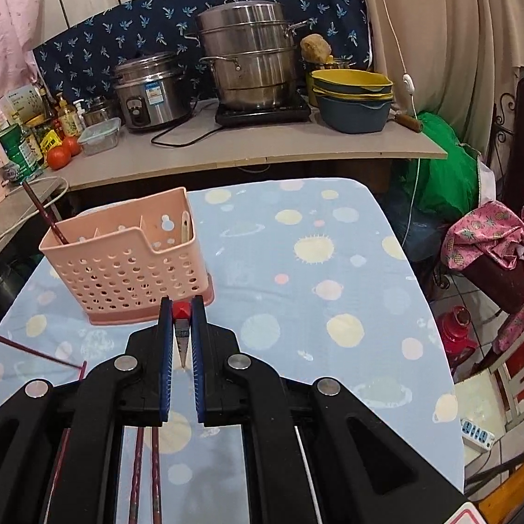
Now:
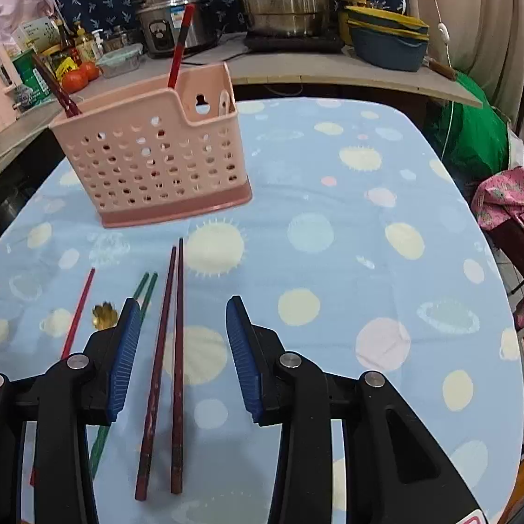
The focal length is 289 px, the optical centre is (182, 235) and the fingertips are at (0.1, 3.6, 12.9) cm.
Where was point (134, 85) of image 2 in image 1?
[108, 207]
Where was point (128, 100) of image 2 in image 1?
[103, 236]
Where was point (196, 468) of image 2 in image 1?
[171, 512]
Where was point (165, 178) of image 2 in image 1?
[138, 291]
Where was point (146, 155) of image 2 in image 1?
[121, 276]
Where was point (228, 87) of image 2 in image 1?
[188, 208]
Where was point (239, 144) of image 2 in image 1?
[200, 259]
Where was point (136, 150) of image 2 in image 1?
[113, 272]
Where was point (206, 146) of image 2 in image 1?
[170, 267]
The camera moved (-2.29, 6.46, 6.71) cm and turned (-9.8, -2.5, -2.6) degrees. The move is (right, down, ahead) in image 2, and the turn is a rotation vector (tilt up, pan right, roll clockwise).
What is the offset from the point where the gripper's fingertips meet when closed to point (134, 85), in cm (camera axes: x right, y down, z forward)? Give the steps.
Match in image 1: (108, 207)
Lens distortion: too large to triangulate
Depth ≈ 27.9 cm
Right of the camera ≈ -5.3 cm
Down from the camera ≈ -16.2 cm
From the fingertips = (right, down, depth) - fingertips = (-5.3, -16.2, 27.9) - (0.1, 3.6, 12.9) = (-5.4, -19.8, 15.0) cm
Would the fingertips close on that exact spot? no
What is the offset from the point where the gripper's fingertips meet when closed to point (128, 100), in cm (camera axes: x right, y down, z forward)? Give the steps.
Match in image 1: (103, 236)
Lens distortion: too large to triangulate
Depth ≈ 23.1 cm
Right of the camera ≈ -4.8 cm
Down from the camera ≈ -11.9 cm
From the fingertips = (right, down, depth) - fingertips = (-4.8, -11.9, 23.1) - (0.1, 3.6, 12.9) = (-4.9, -15.5, 10.2) cm
Would the fingertips close on that exact spot? no
